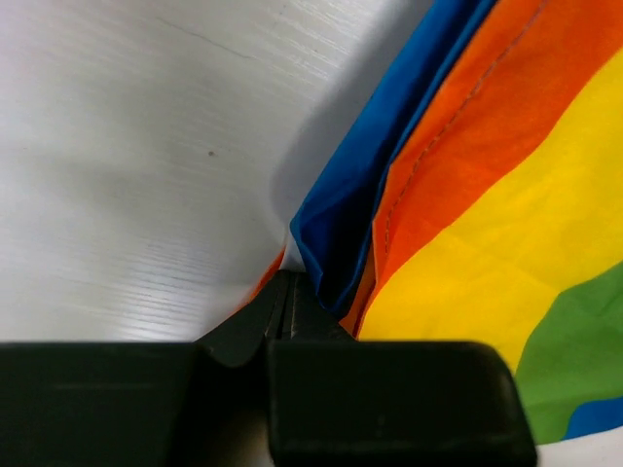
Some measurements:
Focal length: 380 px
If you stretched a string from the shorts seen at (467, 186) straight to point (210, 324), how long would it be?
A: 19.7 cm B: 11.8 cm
B
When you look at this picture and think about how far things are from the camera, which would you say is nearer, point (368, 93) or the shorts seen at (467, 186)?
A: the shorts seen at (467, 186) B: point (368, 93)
B
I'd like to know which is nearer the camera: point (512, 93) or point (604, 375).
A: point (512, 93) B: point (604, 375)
A
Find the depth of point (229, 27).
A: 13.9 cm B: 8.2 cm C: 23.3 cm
B
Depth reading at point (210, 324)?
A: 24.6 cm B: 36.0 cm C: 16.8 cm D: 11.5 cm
C
